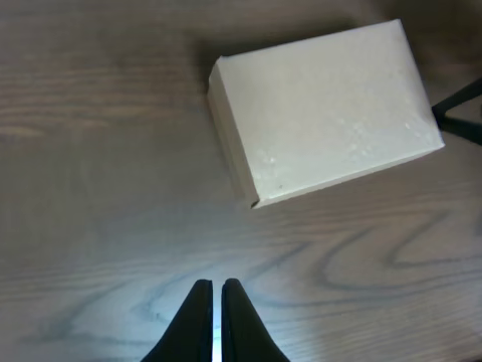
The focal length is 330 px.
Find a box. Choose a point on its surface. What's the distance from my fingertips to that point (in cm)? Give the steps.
Where the fingertips would meet: at (211, 297), depth: about 9.5 cm
Box: at (320, 109), depth: about 30.1 cm
Ahead = object depth - fingertip depth = 30.1 - 9.5 = 20.6 cm
Right of the fingertips: about 9.9 cm
Down from the fingertips: about -10.1 cm
Distance = sqrt(ahead^2 + right^2 + down^2) = sqrt(20.6^2 + 9.9^2 + (-10.1)^2) = 25.0 cm
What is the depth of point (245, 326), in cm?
6.5
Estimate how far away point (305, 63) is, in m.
0.30
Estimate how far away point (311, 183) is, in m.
0.29
